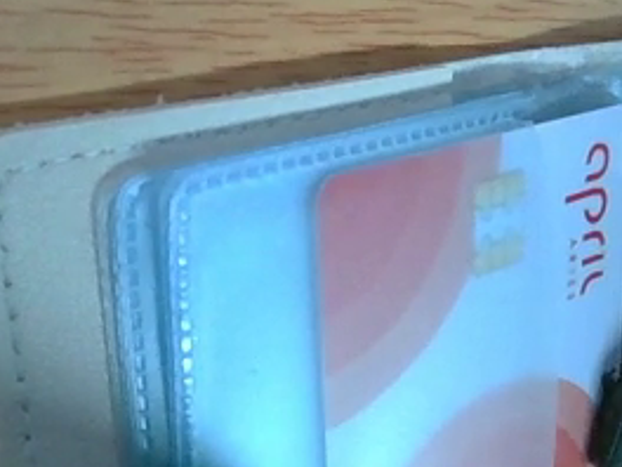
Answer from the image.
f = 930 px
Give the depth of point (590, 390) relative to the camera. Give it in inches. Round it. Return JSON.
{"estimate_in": 5}
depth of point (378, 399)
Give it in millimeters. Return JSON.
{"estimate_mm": 101}
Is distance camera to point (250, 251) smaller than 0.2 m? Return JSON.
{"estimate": true}
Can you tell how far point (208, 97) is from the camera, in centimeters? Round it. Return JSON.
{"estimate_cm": 9}
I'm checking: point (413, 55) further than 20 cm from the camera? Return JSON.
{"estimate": false}
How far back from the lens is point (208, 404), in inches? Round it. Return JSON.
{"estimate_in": 3}
